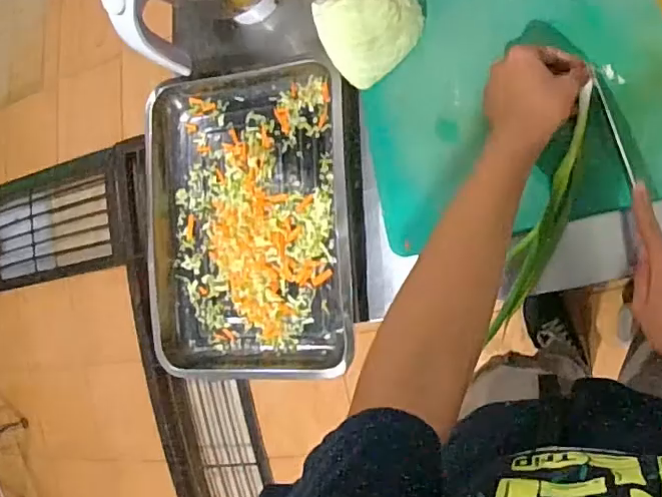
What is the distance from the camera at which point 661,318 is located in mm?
471

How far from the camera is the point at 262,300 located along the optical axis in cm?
70.5

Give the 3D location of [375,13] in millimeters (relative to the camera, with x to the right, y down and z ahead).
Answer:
(35, -231, 582)

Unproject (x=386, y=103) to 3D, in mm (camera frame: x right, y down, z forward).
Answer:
(59, -158, 667)

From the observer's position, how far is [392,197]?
2.123 ft

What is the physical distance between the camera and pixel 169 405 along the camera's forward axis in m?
1.668

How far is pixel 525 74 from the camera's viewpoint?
1.710 feet

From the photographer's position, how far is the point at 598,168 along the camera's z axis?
0.573 m

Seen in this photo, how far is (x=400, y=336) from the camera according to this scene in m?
0.393

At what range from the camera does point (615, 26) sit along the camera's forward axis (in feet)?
1.848

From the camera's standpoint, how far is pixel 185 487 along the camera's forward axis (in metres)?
1.672
